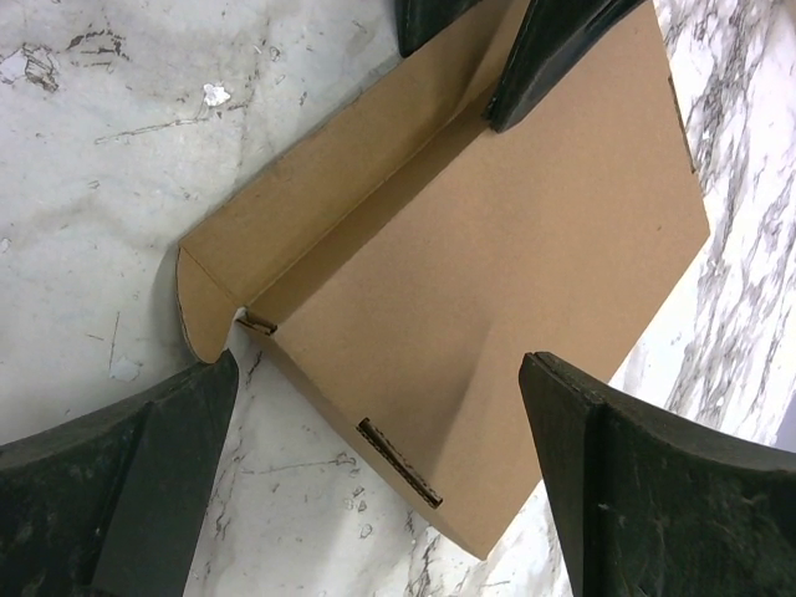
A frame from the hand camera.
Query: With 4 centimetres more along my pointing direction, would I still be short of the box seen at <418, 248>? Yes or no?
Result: No.
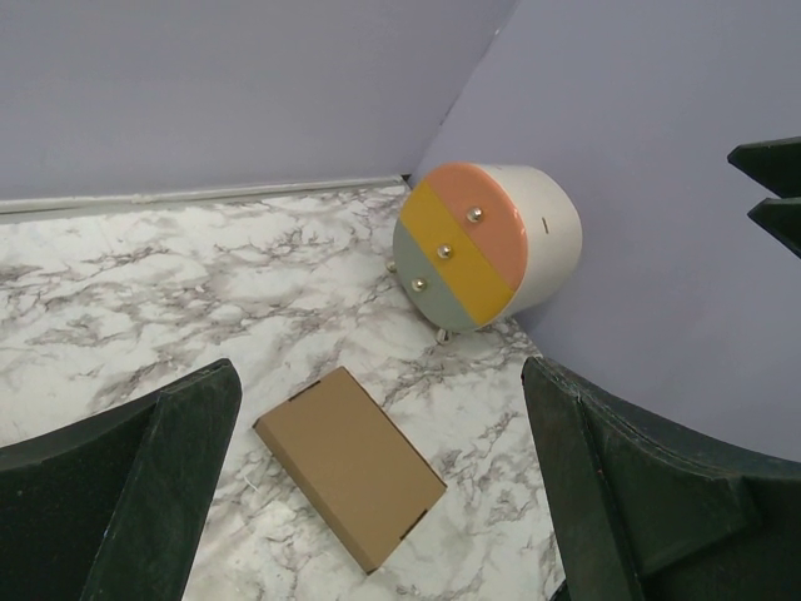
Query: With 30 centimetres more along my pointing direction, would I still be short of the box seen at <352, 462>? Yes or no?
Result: No.
